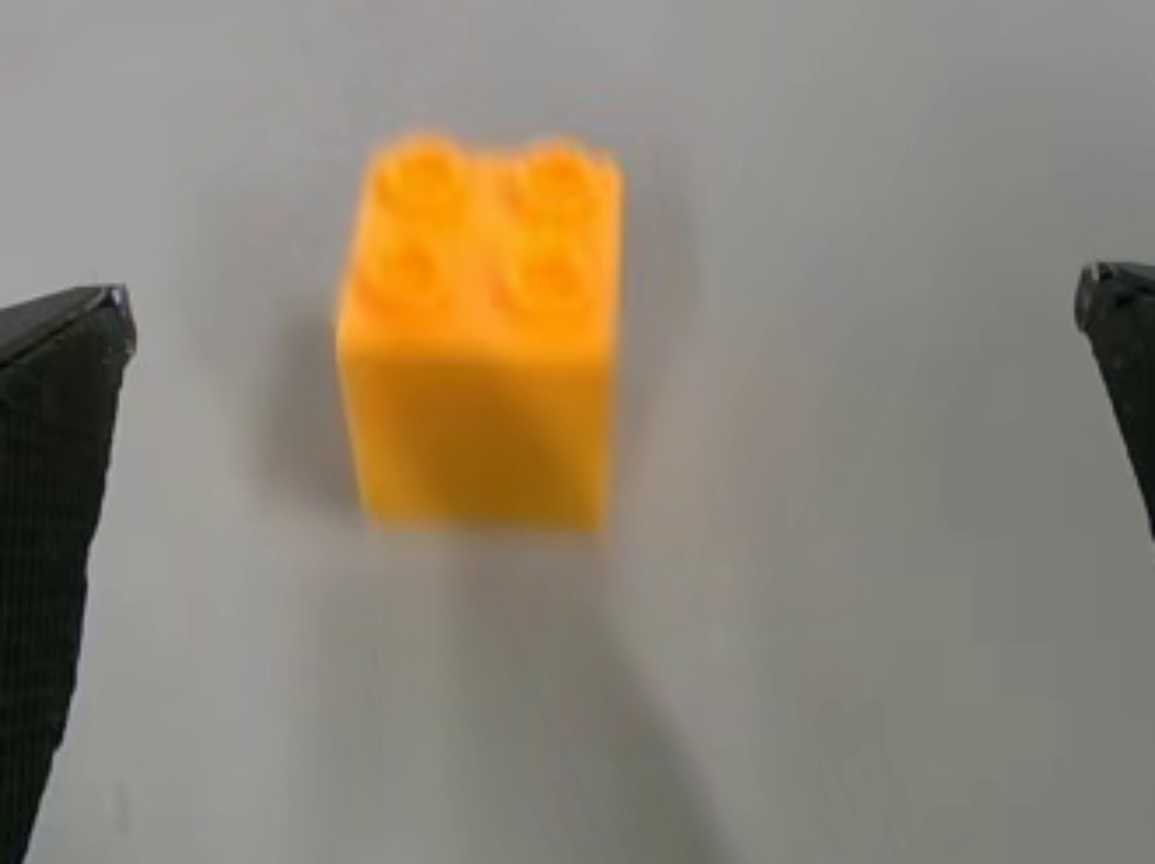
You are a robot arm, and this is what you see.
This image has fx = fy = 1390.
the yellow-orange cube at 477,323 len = 1.8 inches.
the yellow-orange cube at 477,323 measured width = 1.2 inches.
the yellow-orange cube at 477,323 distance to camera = 5.9 inches.
